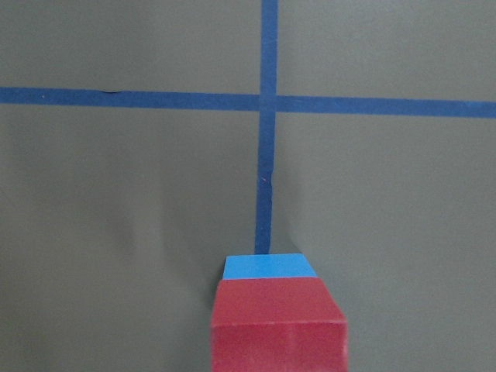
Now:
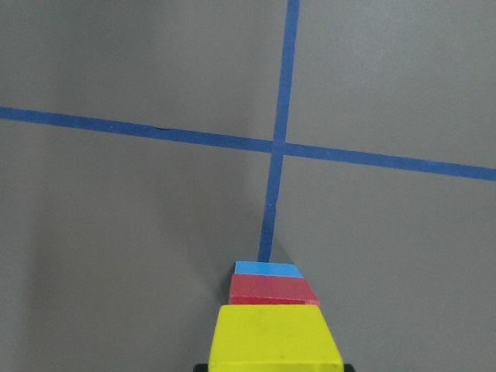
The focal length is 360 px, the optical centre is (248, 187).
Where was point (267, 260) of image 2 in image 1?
[267, 250]
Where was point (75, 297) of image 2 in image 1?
[28, 321]
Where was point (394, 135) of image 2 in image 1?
[420, 71]
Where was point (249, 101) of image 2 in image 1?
[224, 44]
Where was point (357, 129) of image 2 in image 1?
[371, 67]
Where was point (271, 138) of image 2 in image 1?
[258, 91]
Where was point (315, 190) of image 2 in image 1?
[321, 155]
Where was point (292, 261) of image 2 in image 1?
[299, 249]
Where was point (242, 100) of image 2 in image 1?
[214, 43]
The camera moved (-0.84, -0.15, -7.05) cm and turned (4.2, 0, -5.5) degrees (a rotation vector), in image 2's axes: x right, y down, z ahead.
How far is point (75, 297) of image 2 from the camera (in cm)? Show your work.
Same point in image 1: (28, 321)
Lens distortion: small
Corrected for the turn = (28, 321) rotated by (-4.2, 0, 5.5) degrees = (8, 329)
Disparity in x = 8 − 75 = -67 px
Pixels from centre = 8 − 248 = -240 px
Depth = (focal length × move right − pixels from centre × move ahead) / disparity = (360 × (-0.84) − (-240) × (-7.05)) / (-67) = (-302.4 − 1692) / (-67) = -1994.4 / (-67) = 29.8 cm
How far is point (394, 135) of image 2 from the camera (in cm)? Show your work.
Same point in image 1: (420, 71)
Lens distortion: small
Corrected for the turn = (420, 71) rotated by (-4.2, 0, 5.5) degrees = (426, 116)
Disparity in x = 426 − 394 = 32 px
Pixels from centre = 426 − 248 = 178 px
Depth = (focal length × move right − pixels from centre × move ahead) / disparity = (360 × (-0.84) − 178 × (-7.05)) / 32 = (-302.4 − (-1254.9)) / 32 = 952.5 / 32 = 29.8 cm
